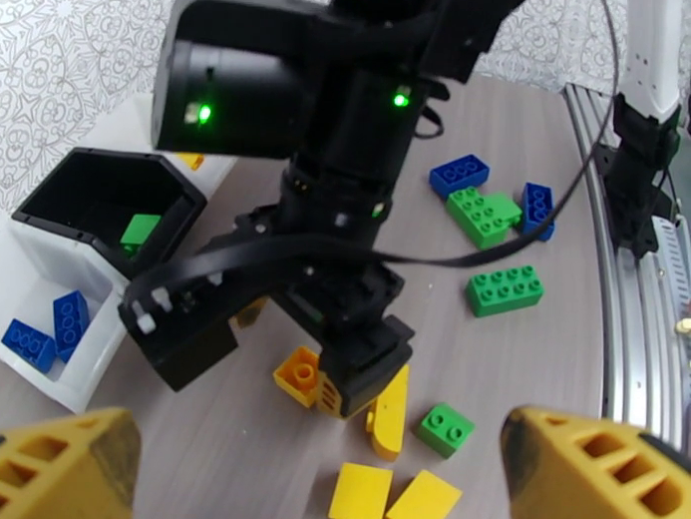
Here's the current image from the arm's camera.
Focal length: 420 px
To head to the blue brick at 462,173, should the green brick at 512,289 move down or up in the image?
Up.

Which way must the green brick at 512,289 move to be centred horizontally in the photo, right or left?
Left.

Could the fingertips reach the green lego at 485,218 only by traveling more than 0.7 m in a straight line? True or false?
False.

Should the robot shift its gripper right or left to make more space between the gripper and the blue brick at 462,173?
Left.

